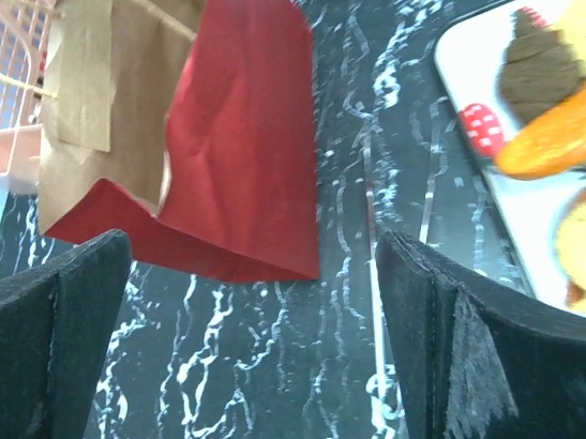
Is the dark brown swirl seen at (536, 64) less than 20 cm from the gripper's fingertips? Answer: No
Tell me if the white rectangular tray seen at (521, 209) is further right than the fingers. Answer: Yes
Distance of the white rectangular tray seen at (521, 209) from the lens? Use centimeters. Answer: Approx. 43.4 cm
